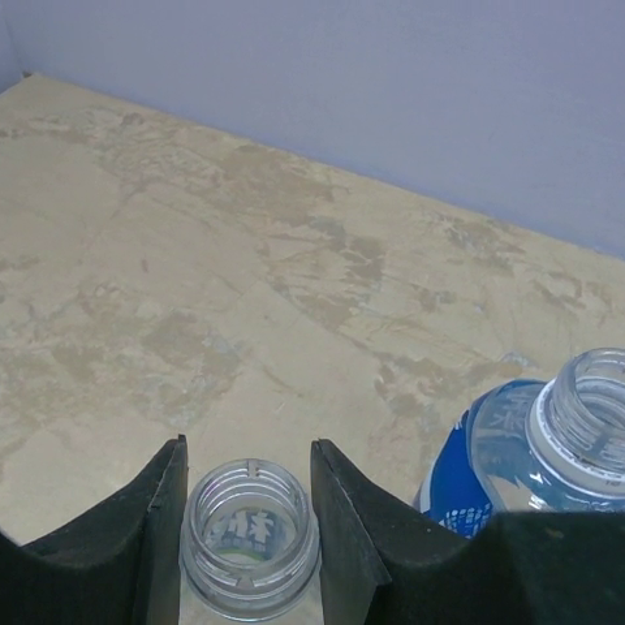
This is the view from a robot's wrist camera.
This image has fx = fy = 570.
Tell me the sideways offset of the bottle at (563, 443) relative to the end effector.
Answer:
Right by 74 mm
